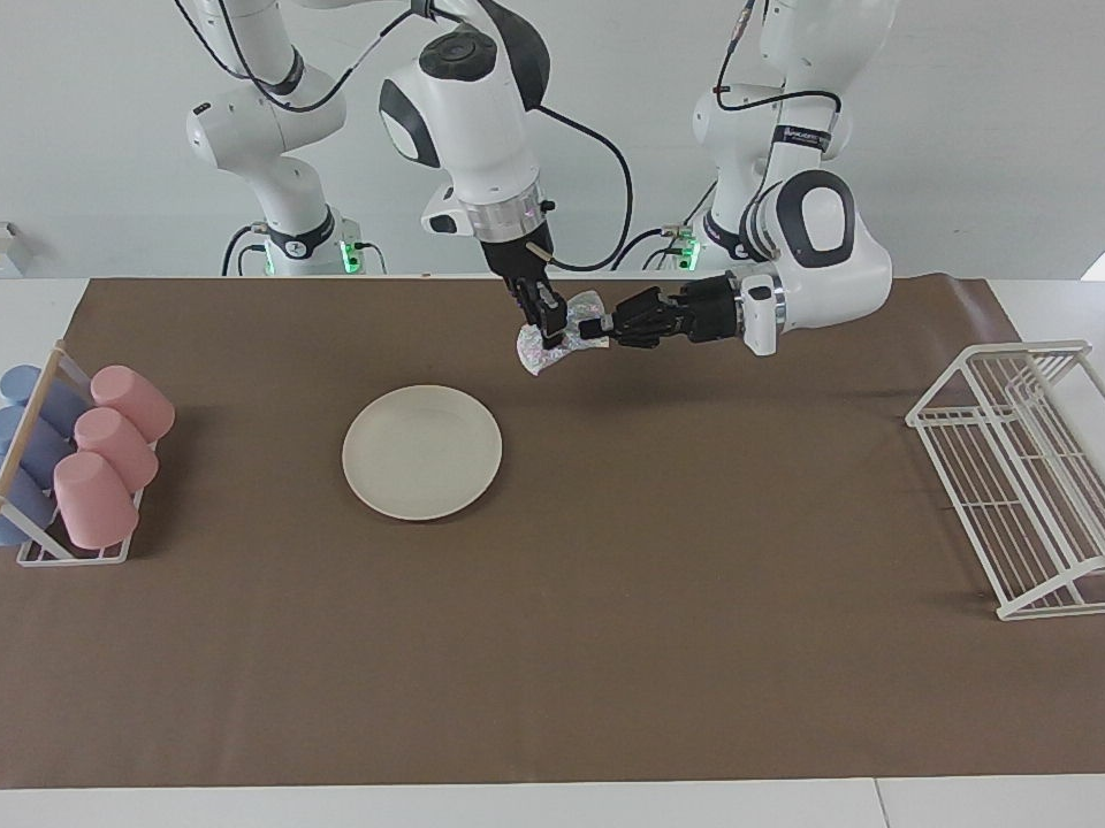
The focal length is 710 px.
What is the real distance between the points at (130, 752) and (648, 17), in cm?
157.8
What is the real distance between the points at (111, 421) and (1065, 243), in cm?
246.5
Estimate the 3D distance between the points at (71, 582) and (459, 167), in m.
0.731
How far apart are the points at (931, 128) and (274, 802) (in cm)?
197.0
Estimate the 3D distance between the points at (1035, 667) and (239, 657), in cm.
97.5
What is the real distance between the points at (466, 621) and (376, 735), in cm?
16.5
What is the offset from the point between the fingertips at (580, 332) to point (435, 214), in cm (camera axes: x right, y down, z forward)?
-15.9, -10.8, -12.0
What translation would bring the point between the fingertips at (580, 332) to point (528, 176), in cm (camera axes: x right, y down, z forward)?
-6.4, -12.8, -17.6
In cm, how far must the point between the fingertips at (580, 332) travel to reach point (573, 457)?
25.1
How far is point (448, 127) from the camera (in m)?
0.617
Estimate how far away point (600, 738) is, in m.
0.813
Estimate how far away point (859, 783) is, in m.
0.788
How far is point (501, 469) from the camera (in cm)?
101.1
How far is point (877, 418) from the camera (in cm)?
108.6
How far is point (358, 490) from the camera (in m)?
0.981
